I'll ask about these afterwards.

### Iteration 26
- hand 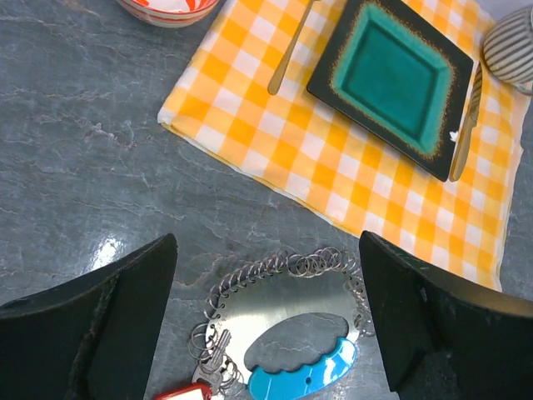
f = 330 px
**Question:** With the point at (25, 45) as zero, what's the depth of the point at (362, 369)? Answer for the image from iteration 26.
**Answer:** Something like 53 mm.


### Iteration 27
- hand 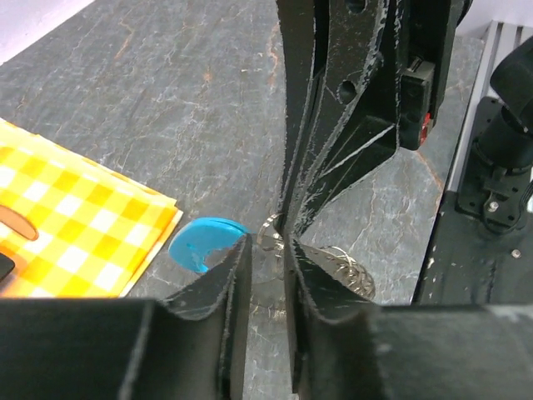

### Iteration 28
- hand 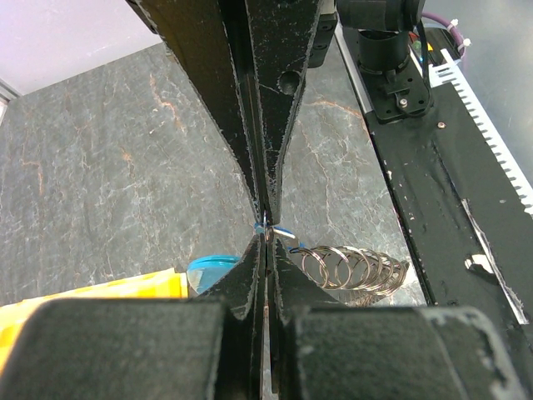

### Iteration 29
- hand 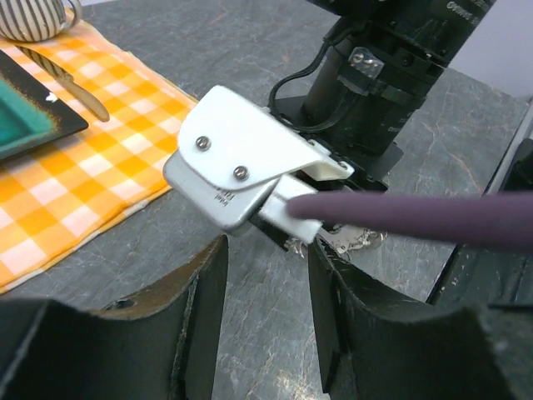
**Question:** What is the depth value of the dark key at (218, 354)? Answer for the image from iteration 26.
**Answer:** 288 mm or so.

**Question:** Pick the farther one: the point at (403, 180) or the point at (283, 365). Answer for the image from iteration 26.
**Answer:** The point at (403, 180) sits farther back.

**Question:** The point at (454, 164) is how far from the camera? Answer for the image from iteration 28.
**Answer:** It's 361 mm away.

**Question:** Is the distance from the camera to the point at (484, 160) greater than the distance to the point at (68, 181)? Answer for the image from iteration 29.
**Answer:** Yes.

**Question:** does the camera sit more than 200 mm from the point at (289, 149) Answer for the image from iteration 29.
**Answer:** No.

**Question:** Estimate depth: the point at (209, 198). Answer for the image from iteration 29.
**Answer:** Roughly 120 mm from the viewpoint.

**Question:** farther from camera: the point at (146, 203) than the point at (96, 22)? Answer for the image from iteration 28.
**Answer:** No.

